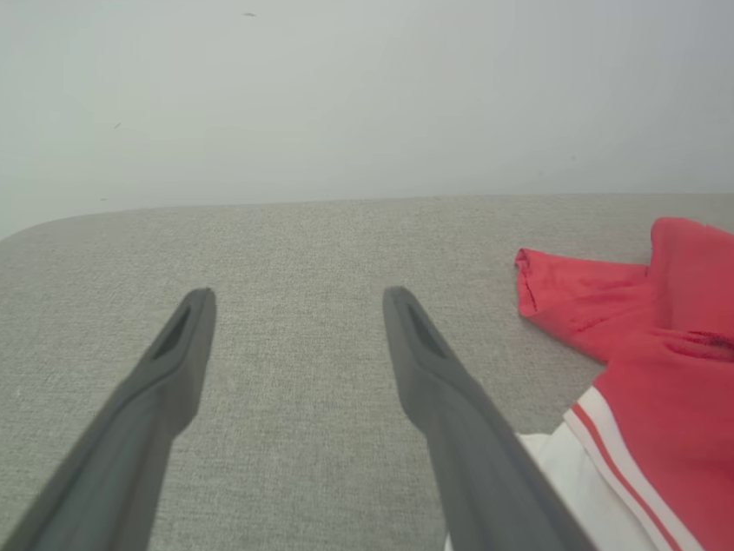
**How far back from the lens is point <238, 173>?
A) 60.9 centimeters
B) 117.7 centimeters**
A

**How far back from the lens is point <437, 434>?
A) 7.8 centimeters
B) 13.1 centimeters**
A

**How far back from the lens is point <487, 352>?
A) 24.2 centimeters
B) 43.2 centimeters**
A

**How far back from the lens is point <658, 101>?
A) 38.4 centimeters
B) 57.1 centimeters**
B

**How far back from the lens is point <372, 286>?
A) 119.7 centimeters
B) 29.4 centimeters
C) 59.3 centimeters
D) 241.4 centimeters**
B

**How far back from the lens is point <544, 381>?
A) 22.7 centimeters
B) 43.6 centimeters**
A

